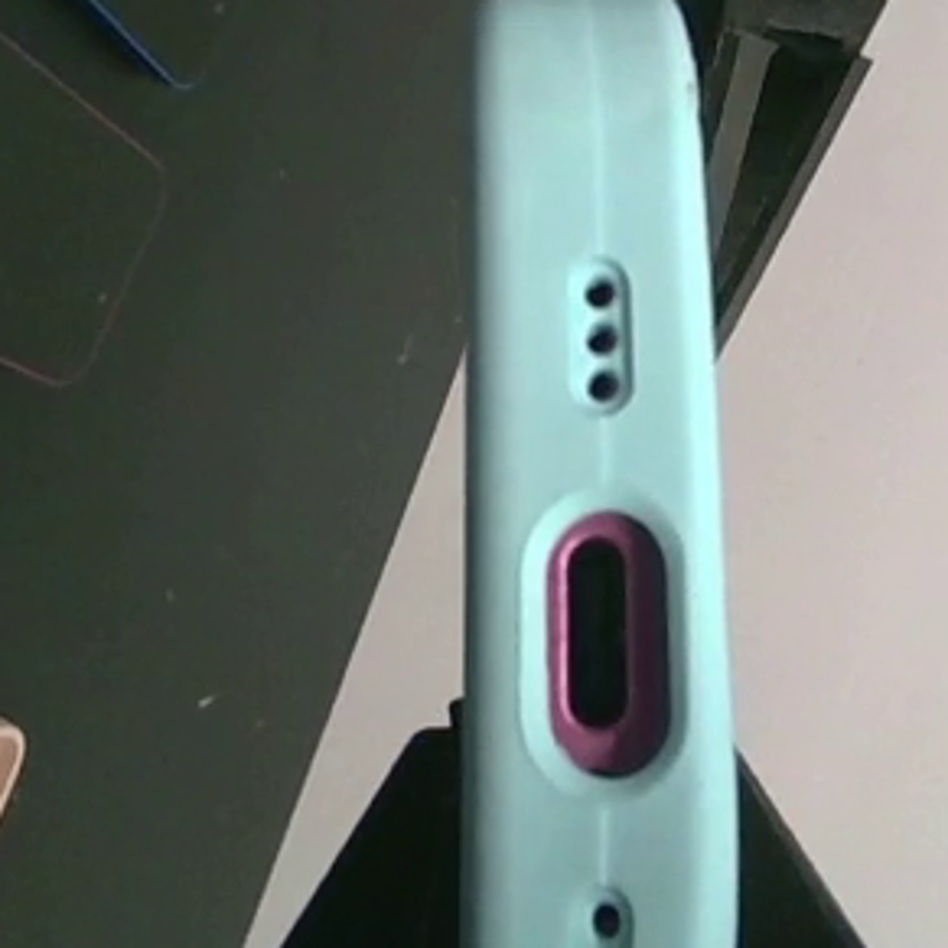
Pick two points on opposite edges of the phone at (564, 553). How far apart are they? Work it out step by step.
Real span ≈ 1.2 cm
Opposite edges: (465, 552), (719, 555)
Apparent span = √((719 − 465)² + (555 − 552)²) = 254 px
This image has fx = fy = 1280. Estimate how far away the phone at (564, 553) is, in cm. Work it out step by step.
Depth = focal length × real span / apparent span = 1280 × 1.2 / 254 = 6.0 cm
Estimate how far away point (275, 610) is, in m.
0.561
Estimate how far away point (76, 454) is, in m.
0.396
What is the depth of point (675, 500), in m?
0.061
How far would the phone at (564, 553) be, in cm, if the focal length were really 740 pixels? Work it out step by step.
Depth = focal length × real span / apparent span = 740 × 1.2 / 254 = 3.5 cm
